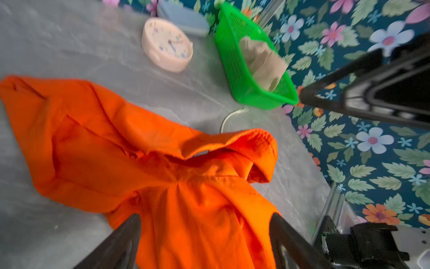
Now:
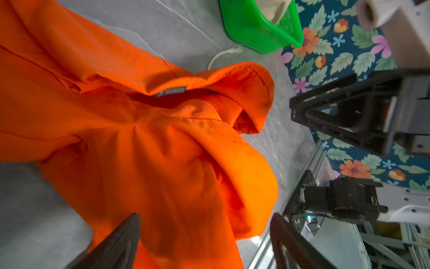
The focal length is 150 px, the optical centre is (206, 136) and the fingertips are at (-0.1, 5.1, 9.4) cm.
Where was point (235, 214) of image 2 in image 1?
[257, 256]
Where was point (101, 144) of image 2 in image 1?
[155, 198]
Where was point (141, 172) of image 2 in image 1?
[184, 220]
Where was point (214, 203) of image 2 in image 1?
[239, 244]
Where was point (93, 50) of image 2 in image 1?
[148, 130]
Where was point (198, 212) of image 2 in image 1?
[228, 252]
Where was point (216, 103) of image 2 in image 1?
[232, 160]
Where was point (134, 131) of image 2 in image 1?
[177, 188]
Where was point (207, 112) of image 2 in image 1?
[227, 170]
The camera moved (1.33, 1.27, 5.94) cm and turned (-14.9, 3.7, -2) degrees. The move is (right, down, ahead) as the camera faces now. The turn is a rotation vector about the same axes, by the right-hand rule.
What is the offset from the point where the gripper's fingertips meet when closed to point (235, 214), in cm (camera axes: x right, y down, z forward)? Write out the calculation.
Same point in image 1: (257, 256)
Lens distortion: small, but non-square pixels can throw off triangulation
Estimated depth: about 12.4 cm
Right of the camera: about 2.5 cm
Down from the camera: about 6.0 cm
From the fingertips = (right, down, depth) - fingertips = (2.5, 6.0, 12.4) - (-0.1, 5.1, 9.4) = (2.6, 0.9, 3.0) cm
Would the fingertips close on that exact spot? no
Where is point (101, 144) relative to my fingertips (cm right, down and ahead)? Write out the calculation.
Same point in image 1: (155, 198)
Lens distortion: small
Without the rotation = (155, 198) rotated by (14.9, -3.7, 2) degrees = (146, 155)
Parallax in x = 146 - 101 = 45 px
Pixels from centre = 146 - 206 = -60 px
Depth = (focal length * move right - pixels from centre * move ahead) / parallax = (150 * 1.33 - (-60) * 5.94) / 45 = (199.5 - (-356.4)) / 45 = 555.9 / 45 = 12.4 cm
Right of the camera = (x - centre x) * depth / focal length = (101 - 206) * 12.4 / 150 = -8.7 cm
Down from the camera = (y - centre y) * depth / focal length = (144 - 136) * 12.4 / 150 = 0.7 cm
From the fingertips = (right, down, depth) - fingertips = (-8.7, 0.7, 12.4) - (-0.1, 5.1, 9.4) = (-8.6, -4.4, 3.0) cm
Would the fingertips close on that exact spot? no
